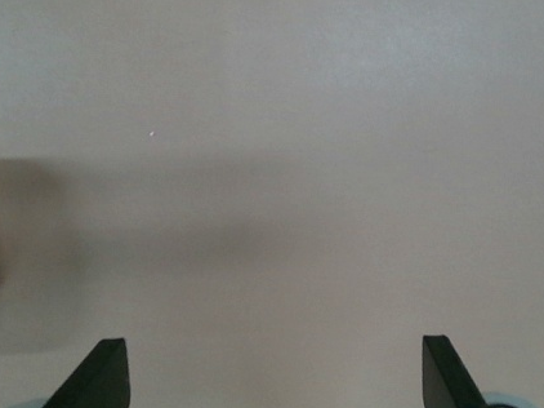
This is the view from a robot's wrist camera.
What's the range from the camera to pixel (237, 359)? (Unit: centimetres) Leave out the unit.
68.5

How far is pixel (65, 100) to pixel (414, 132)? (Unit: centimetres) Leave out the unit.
43.1

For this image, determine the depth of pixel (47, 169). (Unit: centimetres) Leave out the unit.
64.4

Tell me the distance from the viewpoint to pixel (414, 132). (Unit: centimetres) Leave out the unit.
59.9

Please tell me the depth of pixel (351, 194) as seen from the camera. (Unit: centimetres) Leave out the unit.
62.3

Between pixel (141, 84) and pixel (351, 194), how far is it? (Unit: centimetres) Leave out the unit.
29.1

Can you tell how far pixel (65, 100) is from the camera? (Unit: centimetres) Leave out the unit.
62.1

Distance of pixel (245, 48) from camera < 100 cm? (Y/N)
Y

